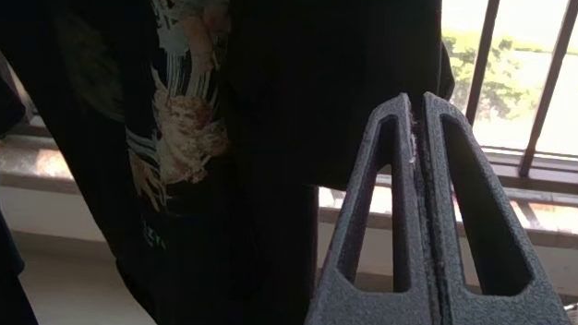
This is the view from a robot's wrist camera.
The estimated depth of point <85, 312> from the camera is 1.40 meters.
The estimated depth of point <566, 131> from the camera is 1.19 meters.
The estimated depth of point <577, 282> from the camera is 1.27 meters.
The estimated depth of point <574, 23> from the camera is 1.03 meters.
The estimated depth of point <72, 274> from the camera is 1.47 meters.
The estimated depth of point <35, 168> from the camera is 1.39 meters.
